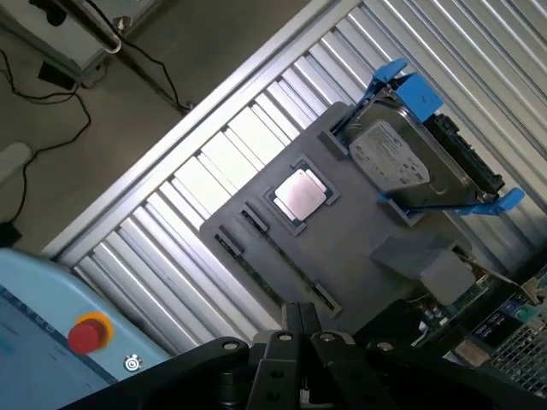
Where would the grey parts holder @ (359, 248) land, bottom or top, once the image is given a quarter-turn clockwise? Bottom
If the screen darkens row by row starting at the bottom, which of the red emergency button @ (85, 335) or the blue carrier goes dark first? The red emergency button
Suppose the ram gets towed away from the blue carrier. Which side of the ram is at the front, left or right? Left
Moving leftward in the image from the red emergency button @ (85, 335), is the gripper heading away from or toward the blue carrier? Away from
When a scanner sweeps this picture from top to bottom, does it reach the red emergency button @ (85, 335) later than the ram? Yes
